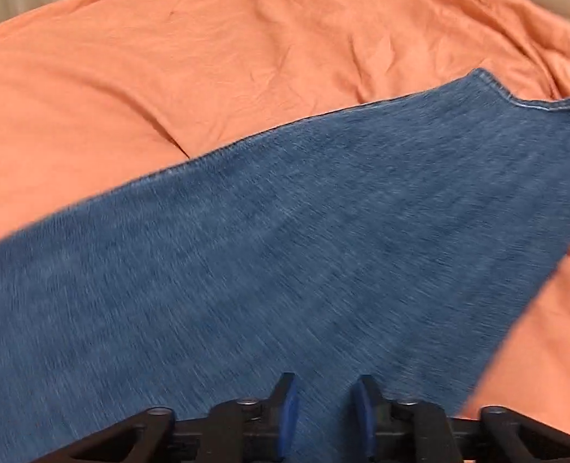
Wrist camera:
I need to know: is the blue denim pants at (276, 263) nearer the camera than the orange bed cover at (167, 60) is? yes
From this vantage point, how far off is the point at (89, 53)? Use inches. 15.3
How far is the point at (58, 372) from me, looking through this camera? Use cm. 14.7
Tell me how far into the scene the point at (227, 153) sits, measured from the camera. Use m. 0.247
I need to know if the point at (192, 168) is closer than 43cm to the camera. yes
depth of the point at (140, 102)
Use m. 0.303
